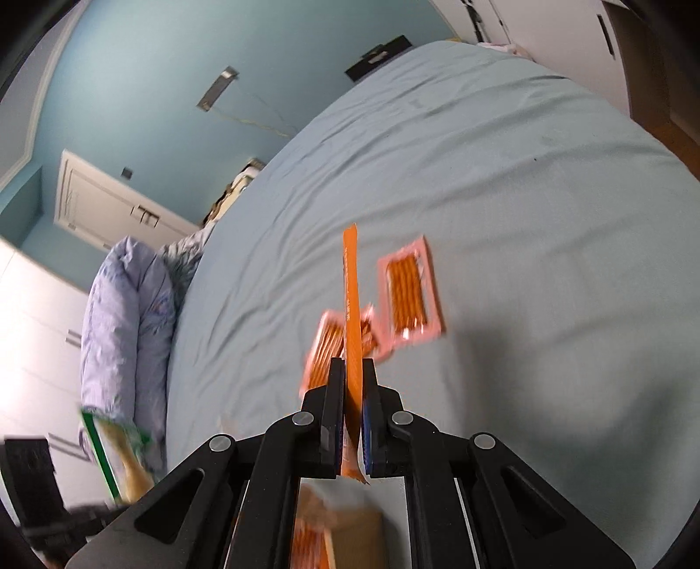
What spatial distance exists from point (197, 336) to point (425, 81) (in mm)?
683

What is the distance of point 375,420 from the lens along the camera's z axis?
7.9 cm

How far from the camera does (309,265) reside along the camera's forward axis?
1.096ft

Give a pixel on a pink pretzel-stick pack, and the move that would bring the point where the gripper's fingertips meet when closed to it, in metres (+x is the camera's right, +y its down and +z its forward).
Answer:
(408, 293), offset (0.047, -0.038, 0.089)

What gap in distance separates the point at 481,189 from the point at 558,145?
98mm

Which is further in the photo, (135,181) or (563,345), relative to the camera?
(135,181)

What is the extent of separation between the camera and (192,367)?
472 millimetres

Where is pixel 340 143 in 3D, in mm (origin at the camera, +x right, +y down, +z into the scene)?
(-17, -280, 442)

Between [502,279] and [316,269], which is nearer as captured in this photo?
[502,279]

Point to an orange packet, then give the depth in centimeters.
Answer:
(352, 289), 11.9 centimeters

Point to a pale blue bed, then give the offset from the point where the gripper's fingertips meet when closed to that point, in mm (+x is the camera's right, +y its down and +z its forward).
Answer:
(502,183), offset (133, -135, 66)

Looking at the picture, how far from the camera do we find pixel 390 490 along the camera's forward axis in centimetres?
15.6

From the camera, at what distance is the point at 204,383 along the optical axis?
405mm

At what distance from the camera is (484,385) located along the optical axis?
150mm

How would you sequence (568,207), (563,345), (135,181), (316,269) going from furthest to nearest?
(135,181) > (316,269) > (568,207) > (563,345)

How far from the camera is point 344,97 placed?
23.01 inches

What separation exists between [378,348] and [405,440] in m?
0.145

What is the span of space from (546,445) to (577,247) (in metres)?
0.131

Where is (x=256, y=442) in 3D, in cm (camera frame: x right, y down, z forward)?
(-2.9, 4.5, 7.0)

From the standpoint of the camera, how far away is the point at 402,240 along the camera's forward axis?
0.810 ft
